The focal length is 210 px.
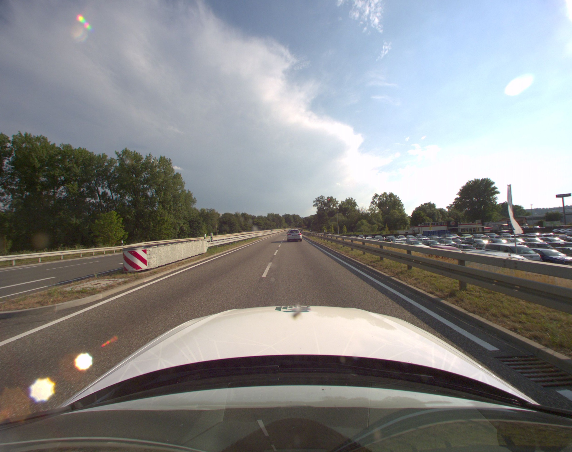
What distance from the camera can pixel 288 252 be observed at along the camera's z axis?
588 inches

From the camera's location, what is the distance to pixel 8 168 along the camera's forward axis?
68385 mm

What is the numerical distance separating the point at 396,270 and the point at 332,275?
2.01 m

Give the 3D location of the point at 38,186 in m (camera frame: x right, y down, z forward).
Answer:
(-81.18, -12.04, 68.98)

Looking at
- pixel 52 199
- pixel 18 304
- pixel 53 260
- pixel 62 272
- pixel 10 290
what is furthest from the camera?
pixel 52 199

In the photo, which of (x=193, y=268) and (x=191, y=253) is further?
(x=191, y=253)

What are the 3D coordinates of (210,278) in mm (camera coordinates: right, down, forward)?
(-2581, 1711, 6915)

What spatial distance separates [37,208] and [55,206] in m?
8.07

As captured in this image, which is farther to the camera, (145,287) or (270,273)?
(270,273)

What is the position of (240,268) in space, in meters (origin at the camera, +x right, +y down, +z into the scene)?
(-2.03, 1.75, 8.75)

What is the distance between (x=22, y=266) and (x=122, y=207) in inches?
2933

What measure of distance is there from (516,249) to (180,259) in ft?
93.5

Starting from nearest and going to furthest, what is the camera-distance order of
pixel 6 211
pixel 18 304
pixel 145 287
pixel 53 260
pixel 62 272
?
1. pixel 18 304
2. pixel 145 287
3. pixel 62 272
4. pixel 53 260
5. pixel 6 211

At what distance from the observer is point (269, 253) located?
591 inches

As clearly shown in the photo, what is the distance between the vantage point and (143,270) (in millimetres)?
7776

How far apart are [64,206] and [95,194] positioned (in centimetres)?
880

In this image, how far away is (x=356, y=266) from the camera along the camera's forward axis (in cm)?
872

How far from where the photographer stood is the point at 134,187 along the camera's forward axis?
262 feet

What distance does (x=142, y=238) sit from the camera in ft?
250

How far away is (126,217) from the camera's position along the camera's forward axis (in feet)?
240

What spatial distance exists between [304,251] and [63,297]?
476 inches

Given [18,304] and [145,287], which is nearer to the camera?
[18,304]

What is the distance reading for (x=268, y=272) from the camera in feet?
25.8
